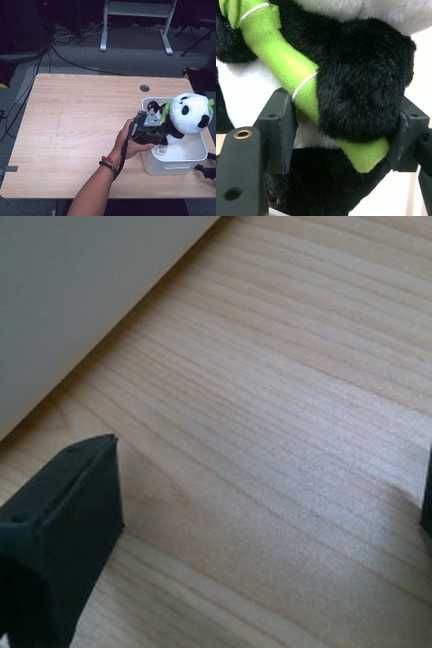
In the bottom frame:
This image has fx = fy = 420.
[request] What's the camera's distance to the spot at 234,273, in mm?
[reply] Around 157 millimetres.
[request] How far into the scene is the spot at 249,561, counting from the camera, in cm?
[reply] Around 11.3 centimetres.
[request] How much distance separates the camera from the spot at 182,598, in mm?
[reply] Around 111 millimetres.
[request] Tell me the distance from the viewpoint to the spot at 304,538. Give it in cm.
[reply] Around 11.5 centimetres.
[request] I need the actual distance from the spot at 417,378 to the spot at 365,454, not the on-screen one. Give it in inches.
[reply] Around 1.2 inches.
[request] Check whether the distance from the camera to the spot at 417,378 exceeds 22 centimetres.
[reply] Nope.
